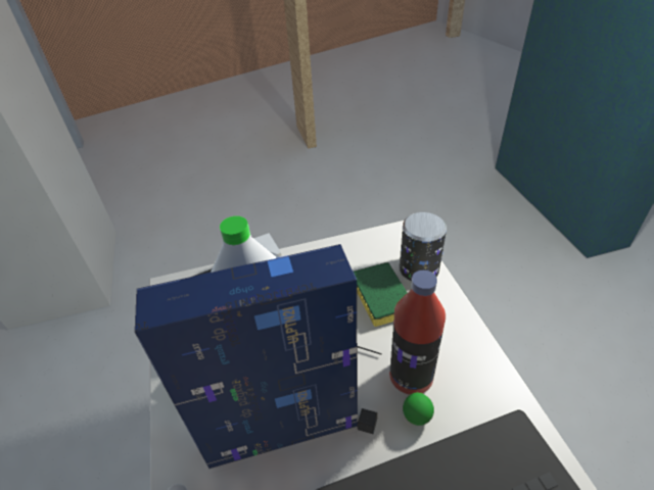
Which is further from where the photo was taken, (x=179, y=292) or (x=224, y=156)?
(x=224, y=156)

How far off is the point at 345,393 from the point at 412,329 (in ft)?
0.377

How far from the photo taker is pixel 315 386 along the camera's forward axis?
54.7 cm

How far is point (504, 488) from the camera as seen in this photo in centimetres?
56.6

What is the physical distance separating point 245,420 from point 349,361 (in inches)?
5.77

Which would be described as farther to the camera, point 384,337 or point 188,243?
point 188,243

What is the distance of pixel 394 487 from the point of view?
573mm

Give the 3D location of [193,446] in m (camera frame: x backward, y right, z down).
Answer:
(-0.635, -0.183, 0.276)

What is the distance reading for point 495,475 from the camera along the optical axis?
22.75 inches

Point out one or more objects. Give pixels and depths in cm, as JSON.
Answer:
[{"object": "bottle", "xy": [417, 336], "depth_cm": 58.0}, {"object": "box", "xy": [257, 351], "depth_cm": 47.4}, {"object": "block", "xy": [367, 421], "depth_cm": 62.6}, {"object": "sponge", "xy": [379, 292], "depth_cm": 78.8}]

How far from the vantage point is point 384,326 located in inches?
30.25

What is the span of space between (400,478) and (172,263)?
1.494 meters

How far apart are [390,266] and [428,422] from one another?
0.946ft

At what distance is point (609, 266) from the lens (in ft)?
5.727

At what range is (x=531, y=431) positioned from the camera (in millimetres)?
616

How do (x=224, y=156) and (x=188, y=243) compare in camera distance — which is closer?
(x=188, y=243)

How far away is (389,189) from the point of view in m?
2.172

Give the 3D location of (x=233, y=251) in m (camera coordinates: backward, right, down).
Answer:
(-0.498, -0.100, 0.007)
